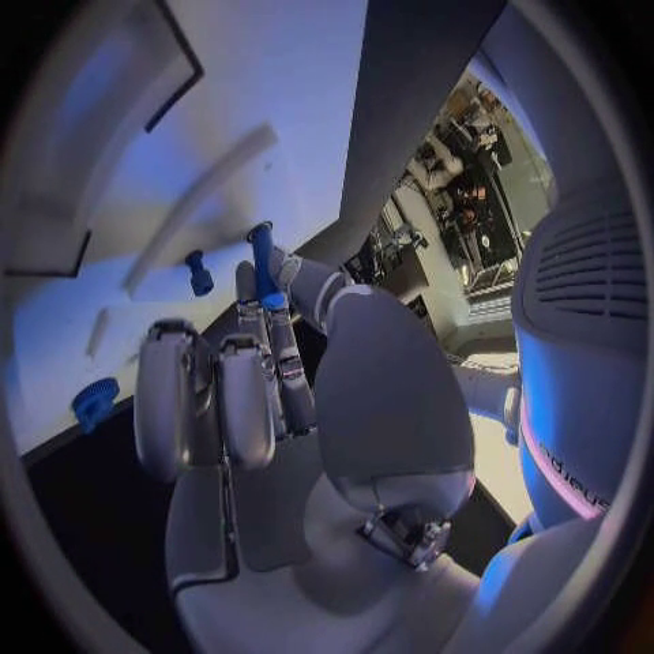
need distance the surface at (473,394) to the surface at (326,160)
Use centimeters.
49.2 cm
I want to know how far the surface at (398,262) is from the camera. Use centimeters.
138.6 cm
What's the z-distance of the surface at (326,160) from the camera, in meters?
0.113 m
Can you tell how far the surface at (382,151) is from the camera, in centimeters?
14.3 cm
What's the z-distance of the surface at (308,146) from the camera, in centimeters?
9.1 cm
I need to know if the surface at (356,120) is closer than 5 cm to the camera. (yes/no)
no
